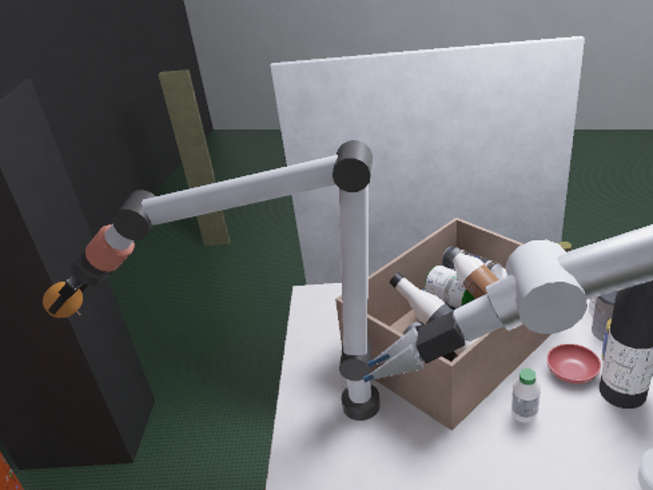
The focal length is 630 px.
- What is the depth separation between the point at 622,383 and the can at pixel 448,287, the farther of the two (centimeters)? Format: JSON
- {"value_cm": 18.5}
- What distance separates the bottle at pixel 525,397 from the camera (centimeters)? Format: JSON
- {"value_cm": 113.4}
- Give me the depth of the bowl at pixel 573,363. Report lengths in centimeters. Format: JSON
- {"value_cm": 127.4}
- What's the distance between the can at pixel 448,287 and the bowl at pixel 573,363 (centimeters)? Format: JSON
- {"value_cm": 30.2}
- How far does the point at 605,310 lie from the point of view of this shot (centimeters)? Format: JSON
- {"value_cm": 127.6}
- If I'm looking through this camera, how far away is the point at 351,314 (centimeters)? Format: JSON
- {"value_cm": 109.2}
